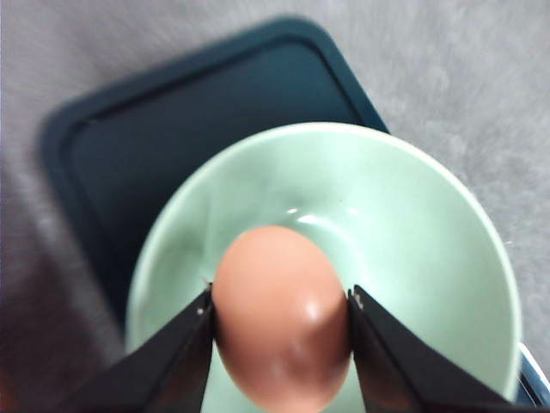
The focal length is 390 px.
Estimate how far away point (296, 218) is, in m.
0.192
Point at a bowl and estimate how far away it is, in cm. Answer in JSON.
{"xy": [404, 232], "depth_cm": 17.6}
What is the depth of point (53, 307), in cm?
17.5
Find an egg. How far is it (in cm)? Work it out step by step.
Pixel: (279, 297)
Edges: (216, 325), (347, 314)
Apparent size = sqrt((347 - 216)^2 + (325 - 314)^2) = 131 px
Real size: about 3.7 cm
Distance = focal length * real size / apparent size = 390 * 3.7 / 131 = 11.0 cm
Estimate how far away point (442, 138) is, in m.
0.225
